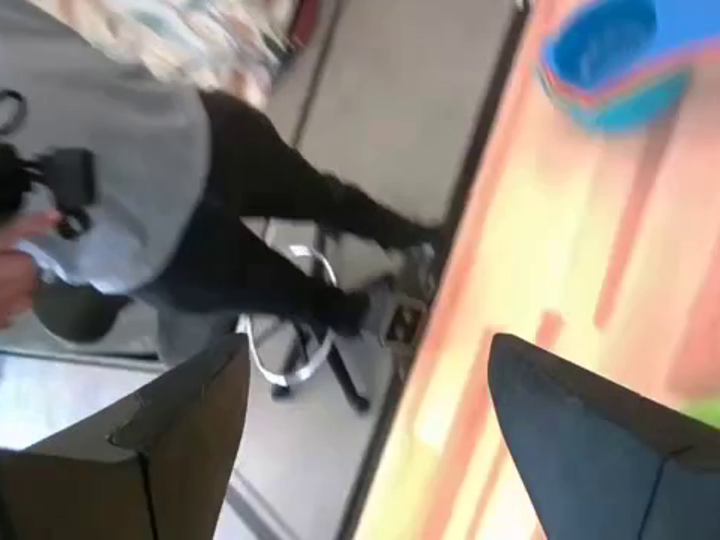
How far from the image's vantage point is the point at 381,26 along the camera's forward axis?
189.7cm

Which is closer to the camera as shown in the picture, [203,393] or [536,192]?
[203,393]

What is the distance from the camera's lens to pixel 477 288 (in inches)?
16.89

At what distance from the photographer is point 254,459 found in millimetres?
1521

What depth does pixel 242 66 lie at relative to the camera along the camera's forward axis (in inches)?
85.87

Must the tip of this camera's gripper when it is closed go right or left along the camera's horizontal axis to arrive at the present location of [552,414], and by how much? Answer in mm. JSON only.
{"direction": "right", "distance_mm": 29}

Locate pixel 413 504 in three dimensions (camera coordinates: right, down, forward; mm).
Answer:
(44, 194, 401)

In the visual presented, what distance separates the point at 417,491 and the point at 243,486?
4.267 ft

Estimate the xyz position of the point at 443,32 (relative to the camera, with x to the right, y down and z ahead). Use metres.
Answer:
(0.277, -0.797, 1.648)

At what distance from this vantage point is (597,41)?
35.2 cm

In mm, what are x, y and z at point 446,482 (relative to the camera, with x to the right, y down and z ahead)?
(69, 171, 392)

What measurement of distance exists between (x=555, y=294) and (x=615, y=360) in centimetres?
6.4

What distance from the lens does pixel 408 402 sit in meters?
0.433

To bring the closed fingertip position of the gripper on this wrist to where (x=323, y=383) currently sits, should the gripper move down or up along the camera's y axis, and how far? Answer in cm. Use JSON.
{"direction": "down", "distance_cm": 31.1}

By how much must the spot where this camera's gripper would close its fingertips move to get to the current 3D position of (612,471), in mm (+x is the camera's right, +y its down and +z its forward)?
(32, 8, -41)

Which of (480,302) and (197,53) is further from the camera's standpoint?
(197,53)

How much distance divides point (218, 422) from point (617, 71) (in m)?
0.365

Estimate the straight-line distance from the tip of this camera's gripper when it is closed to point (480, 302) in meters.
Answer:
0.329

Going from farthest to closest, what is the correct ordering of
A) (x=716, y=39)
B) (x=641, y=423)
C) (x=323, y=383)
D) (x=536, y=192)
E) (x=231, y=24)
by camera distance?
(x=231, y=24) > (x=323, y=383) > (x=536, y=192) > (x=716, y=39) > (x=641, y=423)

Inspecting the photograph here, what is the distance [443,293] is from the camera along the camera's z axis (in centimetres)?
44.6

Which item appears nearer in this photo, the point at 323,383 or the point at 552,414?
the point at 552,414

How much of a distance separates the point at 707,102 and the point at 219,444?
401mm

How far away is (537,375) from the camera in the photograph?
8.6 cm

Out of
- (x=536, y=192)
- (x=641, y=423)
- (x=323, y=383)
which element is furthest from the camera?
(x=323, y=383)

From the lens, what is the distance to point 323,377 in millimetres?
1412

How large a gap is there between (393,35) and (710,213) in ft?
5.659

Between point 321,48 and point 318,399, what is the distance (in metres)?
1.570
